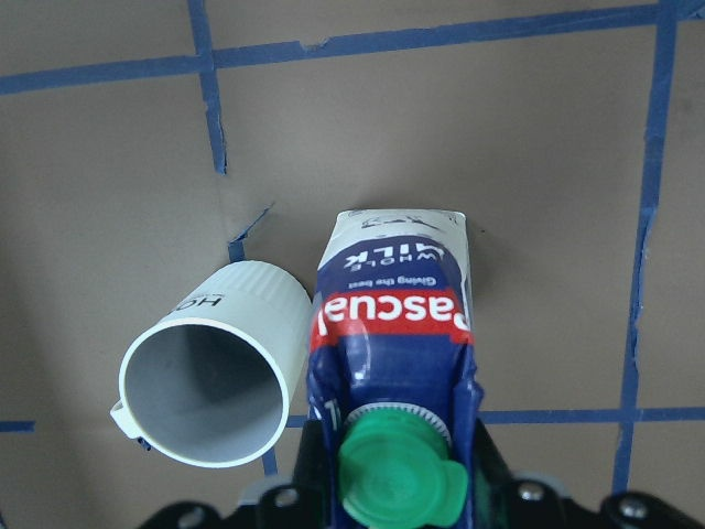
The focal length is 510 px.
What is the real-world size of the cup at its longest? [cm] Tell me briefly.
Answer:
11.6 cm.
